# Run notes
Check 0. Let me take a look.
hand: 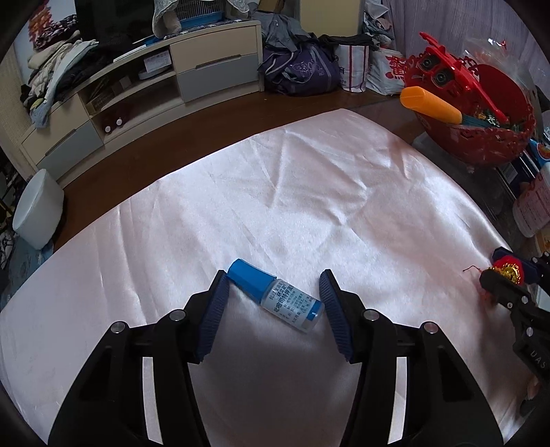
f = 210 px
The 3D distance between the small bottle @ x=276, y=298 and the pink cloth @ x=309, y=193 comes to 88 mm.
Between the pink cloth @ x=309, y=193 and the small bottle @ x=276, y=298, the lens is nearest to the small bottle.
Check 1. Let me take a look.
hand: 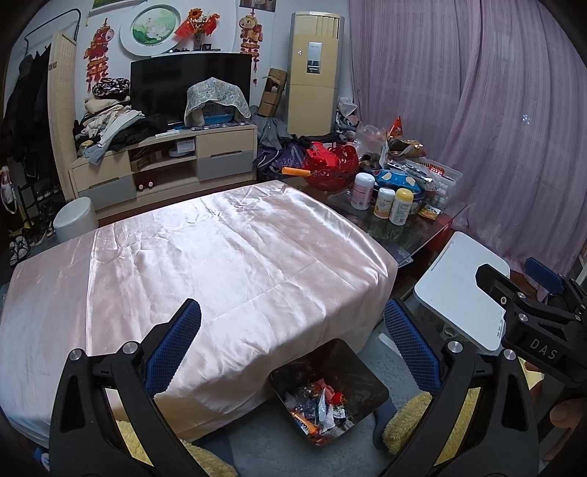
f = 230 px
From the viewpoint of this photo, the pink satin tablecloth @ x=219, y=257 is 445 mm away.
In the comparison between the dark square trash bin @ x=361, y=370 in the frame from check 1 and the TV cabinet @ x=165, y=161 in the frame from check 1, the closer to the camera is the dark square trash bin.
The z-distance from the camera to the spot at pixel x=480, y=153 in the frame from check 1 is 1129 mm.
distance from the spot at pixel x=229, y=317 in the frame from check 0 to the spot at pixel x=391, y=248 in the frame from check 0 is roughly 117 mm
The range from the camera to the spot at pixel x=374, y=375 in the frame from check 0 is 46 mm.
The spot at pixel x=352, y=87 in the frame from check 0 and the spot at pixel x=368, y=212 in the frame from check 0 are 1415 mm apart.
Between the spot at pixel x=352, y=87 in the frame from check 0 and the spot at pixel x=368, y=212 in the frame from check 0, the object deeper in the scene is the spot at pixel x=352, y=87 in the frame from check 0.
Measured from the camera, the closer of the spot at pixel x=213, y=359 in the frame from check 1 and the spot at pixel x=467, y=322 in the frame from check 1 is the spot at pixel x=213, y=359 in the frame from check 1.
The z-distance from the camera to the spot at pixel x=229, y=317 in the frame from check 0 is 114 mm.
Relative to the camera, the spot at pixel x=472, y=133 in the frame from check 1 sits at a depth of 1109 mm.
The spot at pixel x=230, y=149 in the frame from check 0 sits 194 mm from the camera.
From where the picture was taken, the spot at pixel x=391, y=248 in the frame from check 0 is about 133 mm away.
